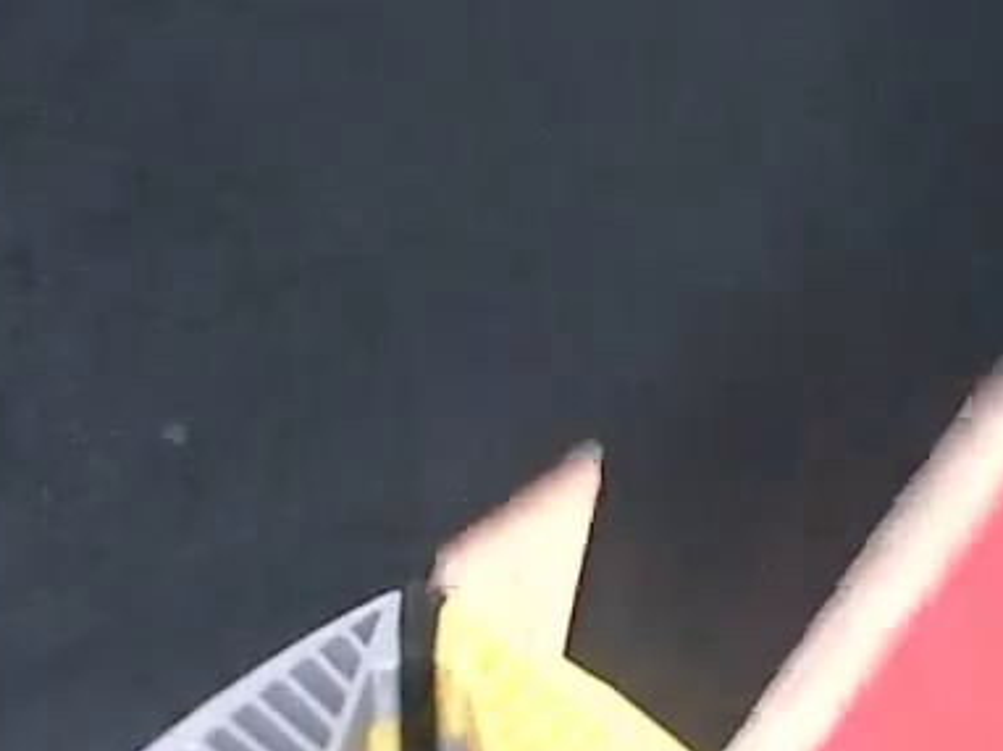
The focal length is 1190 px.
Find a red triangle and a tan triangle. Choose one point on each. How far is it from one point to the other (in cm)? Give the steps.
Red triangle: at (949, 720), depth ≈ 22.5 cm
Tan triangle: at (518, 563), depth ≈ 20.7 cm
Difference in the image plane ≈ 8.7 cm
Depth difference = 22.5 − 20.7 = 1.8 cm
Distance = √(difference in the image plane² + depth difference²) = √(8.7² + 1.8²) = 8.9 cm
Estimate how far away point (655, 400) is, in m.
0.20
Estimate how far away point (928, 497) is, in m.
0.22
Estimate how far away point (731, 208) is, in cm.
20.1
